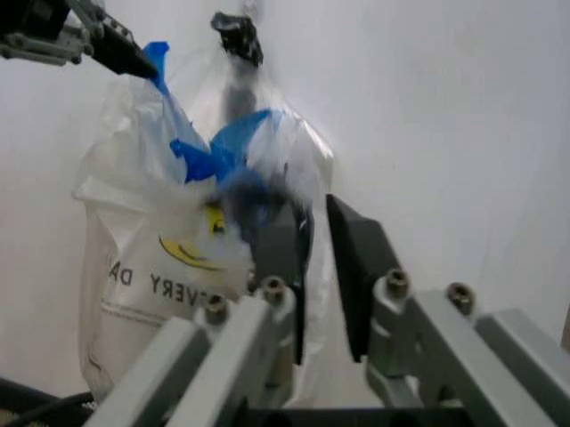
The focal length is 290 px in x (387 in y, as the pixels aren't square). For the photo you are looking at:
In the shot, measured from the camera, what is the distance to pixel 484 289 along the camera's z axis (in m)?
0.425

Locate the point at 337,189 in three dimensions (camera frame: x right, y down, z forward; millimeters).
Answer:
(85, -30, 444)

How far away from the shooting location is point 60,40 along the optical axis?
231 mm

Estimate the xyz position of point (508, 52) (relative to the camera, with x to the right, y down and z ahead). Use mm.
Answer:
(308, -167, 390)

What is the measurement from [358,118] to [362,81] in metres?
0.041

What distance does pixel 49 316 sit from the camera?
21.92 inches

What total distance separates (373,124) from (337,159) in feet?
0.212

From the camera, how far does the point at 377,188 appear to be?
0.436m

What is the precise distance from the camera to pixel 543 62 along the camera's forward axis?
1.263 feet

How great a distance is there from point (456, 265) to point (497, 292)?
2.56 inches

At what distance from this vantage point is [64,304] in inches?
21.58

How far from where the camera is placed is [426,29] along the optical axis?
0.404 m

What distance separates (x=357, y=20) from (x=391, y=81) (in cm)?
8.3

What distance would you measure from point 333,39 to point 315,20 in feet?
0.114

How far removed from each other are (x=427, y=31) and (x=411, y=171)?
0.485ft

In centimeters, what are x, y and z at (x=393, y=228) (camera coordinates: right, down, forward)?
(16.8, 1.4, 43.8)

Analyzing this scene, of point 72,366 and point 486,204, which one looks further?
point 72,366

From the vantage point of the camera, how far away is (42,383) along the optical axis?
0.576 m

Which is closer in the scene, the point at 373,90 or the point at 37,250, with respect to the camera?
the point at 373,90

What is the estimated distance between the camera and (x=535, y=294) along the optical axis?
1.360 ft

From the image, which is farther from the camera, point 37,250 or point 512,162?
point 37,250
